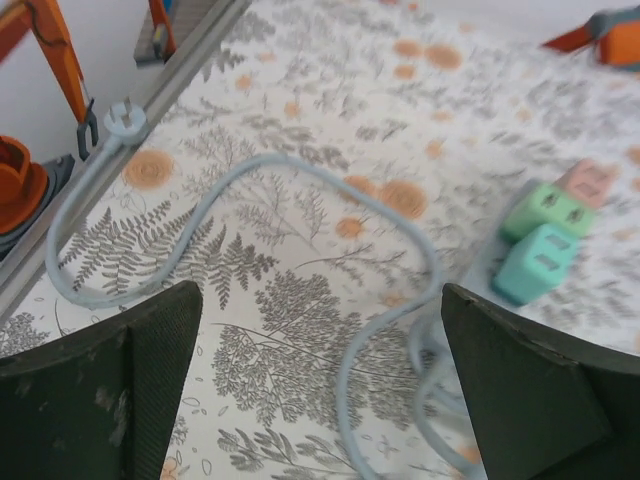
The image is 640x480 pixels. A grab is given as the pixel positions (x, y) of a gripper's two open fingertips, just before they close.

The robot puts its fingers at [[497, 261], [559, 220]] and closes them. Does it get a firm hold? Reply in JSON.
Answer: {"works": false, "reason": "finger_hits_object"}

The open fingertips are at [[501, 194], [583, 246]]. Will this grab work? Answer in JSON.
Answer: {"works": true}

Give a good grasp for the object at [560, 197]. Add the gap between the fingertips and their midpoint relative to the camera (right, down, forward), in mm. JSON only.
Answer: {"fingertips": [[494, 211], [581, 250]], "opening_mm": 65, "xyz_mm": [159, -7, 280]}

